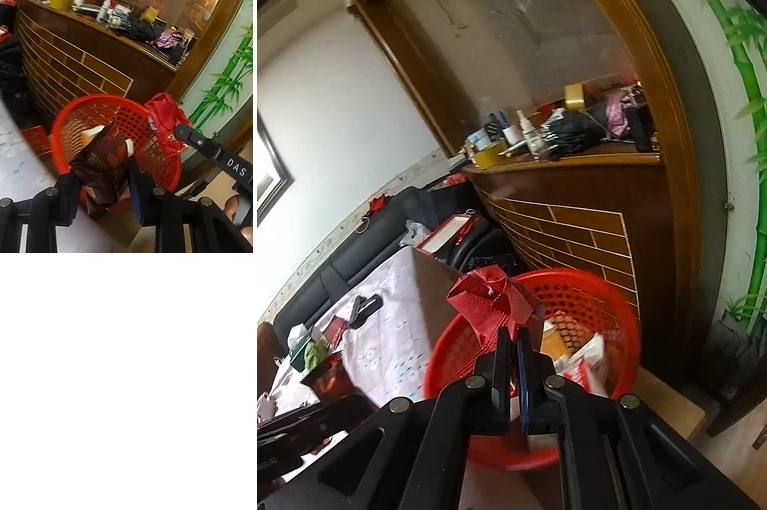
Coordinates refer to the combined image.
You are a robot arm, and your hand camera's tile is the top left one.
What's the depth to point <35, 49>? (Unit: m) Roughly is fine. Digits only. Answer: 0.65
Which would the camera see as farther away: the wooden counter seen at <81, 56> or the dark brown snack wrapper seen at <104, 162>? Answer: wooden counter
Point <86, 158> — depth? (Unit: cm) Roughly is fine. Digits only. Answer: 9
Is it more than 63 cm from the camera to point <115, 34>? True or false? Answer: False
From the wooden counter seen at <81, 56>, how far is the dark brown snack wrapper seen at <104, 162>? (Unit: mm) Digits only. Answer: 545
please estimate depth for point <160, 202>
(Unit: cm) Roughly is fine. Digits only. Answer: 7
